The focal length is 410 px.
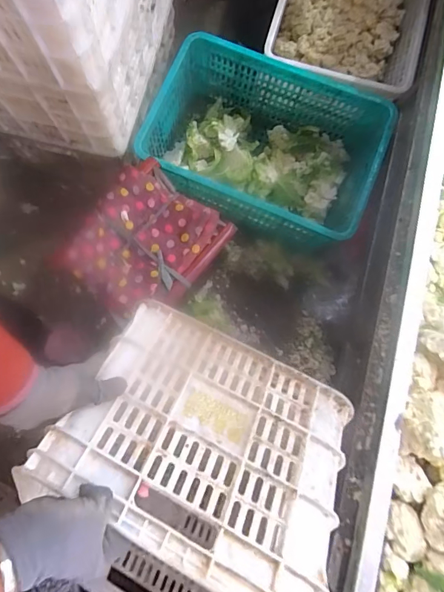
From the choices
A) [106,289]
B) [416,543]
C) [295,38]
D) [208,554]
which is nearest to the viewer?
[208,554]

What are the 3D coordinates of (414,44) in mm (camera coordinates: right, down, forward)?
(478, -629, 980)

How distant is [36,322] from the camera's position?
107.4 cm

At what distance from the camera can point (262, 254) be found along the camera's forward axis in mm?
1125

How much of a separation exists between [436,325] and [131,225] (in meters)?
0.573

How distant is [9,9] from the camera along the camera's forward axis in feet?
1.449

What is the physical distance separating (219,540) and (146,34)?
2.904ft

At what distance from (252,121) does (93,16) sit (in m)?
0.686

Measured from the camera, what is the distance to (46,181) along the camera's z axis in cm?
105.8

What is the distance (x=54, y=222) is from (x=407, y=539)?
3.154 feet

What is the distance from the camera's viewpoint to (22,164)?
1048mm

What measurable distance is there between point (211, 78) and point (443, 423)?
90.3cm

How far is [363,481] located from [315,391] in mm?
205

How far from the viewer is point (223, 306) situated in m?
1.134

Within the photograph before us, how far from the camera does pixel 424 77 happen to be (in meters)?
0.887

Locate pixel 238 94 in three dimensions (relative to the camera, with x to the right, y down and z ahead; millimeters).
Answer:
(47, -557, 1066)

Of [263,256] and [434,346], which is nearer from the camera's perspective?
[434,346]

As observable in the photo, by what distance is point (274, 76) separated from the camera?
94.4 centimetres

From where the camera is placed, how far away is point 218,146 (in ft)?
3.437

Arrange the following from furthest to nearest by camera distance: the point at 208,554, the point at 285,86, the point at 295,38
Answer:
the point at 295,38 > the point at 285,86 > the point at 208,554

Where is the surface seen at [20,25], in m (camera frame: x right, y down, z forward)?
(-0.266, -0.357, 0.470)

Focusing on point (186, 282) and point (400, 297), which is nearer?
point (400, 297)

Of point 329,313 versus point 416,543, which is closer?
point 416,543
